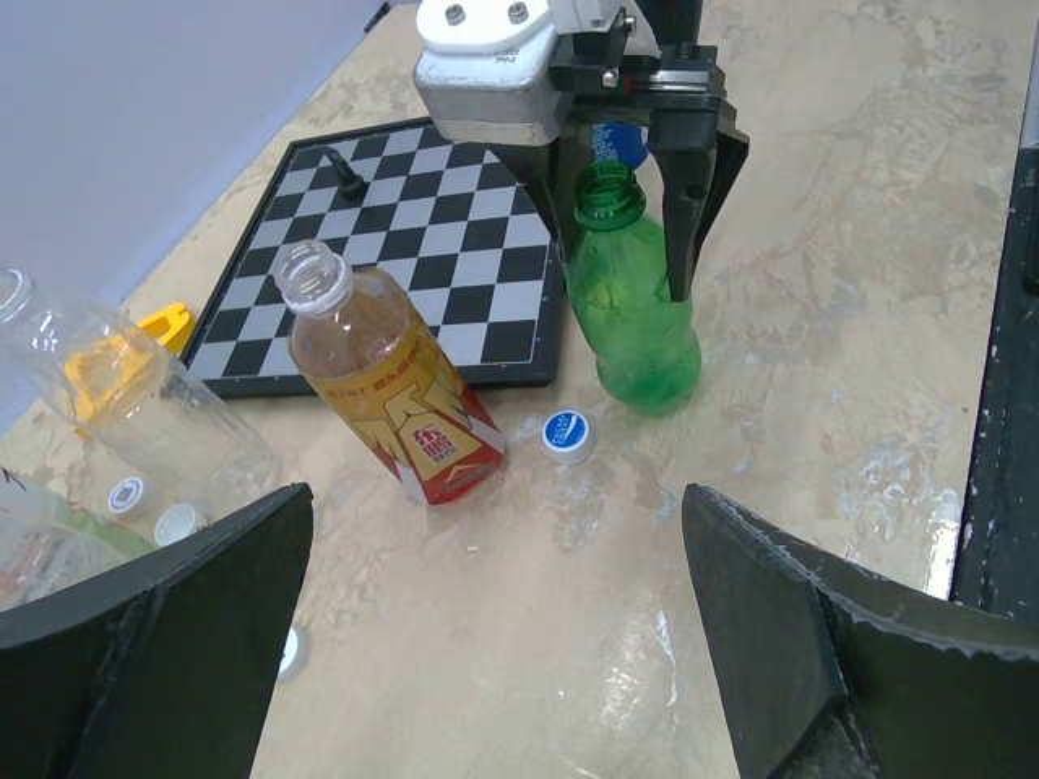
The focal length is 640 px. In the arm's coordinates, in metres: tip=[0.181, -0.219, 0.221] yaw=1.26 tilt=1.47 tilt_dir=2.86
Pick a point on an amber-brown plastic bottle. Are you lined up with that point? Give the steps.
Amber-brown plastic bottle: pixel (362, 344)
Where the gripper would land if lowered straight down: (629, 680)
Gap right in the image: about -0.084 m
Gap up in the image: about 0.116 m
Image right, in the arm's axes = (cos(yaw), sin(yaw)) = (cos(1.26), sin(1.26)) = (0.306, 0.952)
Image up, in the arm's axes = (-sin(yaw), cos(yaw)) = (-0.952, 0.306)
Move = gap right * image right + gap up * image up = -0.084 * (0.306, 0.952) + 0.116 * (-0.952, 0.306) = (-0.136, -0.044) m
New position = tip + move = (0.181, -0.219) + (-0.136, -0.044) = (0.045, -0.263) m
Distance to move = sqrt((-0.136)^2 + (-0.044)^2) = 0.143 m
Lined up (within 0.02 m)? 0.143 >= 0.02, so no
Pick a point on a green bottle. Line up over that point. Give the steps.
Green bottle: pixel (640, 333)
Where the gripper would land if lowered straight down: (629, 680)
Gap right in the image: about 0.033 m
Gap up in the image: about 0.145 m
Image right, in the arm's axes = (cos(yaw), sin(yaw)) = (cos(1.26), sin(1.26)) = (0.306, 0.952)
Image up, in the arm's axes = (-sin(yaw), cos(yaw)) = (-0.952, 0.306)
Move = gap right * image right + gap up * image up = 0.033 * (0.306, 0.952) + 0.145 * (-0.952, 0.306) = (-0.128, 0.076) m
New position = tip + move = (0.181, -0.219) + (-0.128, 0.076) = (0.053, -0.143) m
Distance to move = sqrt((-0.128)^2 + 0.076^2) = 0.149 m
Lined up to begin with (within 0.02 m)? 0.149 >= 0.02, so no
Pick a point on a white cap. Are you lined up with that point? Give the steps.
White cap: pixel (569, 437)
Where the gripper would land if lowered straight down: (629, 680)
Gap right in the image: about -0.021 m
Gap up in the image: about 0.135 m
Image right, in the arm's axes = (cos(yaw), sin(yaw)) = (cos(1.26), sin(1.26)) = (0.306, 0.952)
Image up, in the arm's axes = (-sin(yaw), cos(yaw)) = (-0.952, 0.306)
Move = gap right * image right + gap up * image up = -0.021 * (0.306, 0.952) + 0.135 * (-0.952, 0.306) = (-0.135, 0.021) m
New position = tip + move = (0.181, -0.219) + (-0.135, 0.021) = (0.046, -0.198) m
Distance to move = sqrt((-0.135)^2 + 0.021^2) = 0.137 m
Lined up (within 0.02 m)? 0.137 >= 0.02, so no
